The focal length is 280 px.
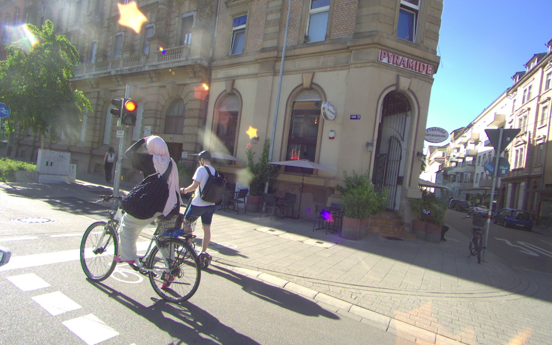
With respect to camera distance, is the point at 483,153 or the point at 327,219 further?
the point at 483,153

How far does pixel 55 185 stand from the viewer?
12240 millimetres

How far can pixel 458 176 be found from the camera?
60.8 meters

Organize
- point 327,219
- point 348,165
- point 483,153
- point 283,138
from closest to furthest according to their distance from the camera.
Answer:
point 327,219, point 348,165, point 283,138, point 483,153

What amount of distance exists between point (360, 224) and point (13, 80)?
16488 millimetres

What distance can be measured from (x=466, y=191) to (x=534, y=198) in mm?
20593

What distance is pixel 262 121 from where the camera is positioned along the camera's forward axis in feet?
39.4

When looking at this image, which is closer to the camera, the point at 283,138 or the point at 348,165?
the point at 348,165

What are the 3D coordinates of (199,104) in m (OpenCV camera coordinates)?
(-3.87, -3.58, 14.03)

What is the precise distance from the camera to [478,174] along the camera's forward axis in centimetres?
4623

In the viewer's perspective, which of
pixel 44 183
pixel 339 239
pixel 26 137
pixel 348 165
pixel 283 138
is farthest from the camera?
pixel 26 137

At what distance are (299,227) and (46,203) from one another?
767cm

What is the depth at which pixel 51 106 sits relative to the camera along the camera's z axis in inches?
509

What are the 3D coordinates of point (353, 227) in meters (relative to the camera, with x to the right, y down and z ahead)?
(2.19, 1.31, 8.13)

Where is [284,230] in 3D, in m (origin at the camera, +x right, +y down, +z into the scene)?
(0.22, 1.43, 8.46)

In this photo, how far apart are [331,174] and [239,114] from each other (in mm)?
5175

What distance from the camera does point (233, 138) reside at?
43.3 feet

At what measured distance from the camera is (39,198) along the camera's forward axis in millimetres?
9051

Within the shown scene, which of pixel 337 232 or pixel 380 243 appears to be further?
pixel 337 232

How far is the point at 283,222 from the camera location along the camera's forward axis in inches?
385

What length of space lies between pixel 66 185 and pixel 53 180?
0.98 metres

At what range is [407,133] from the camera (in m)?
10.6

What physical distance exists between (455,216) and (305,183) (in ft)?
74.1
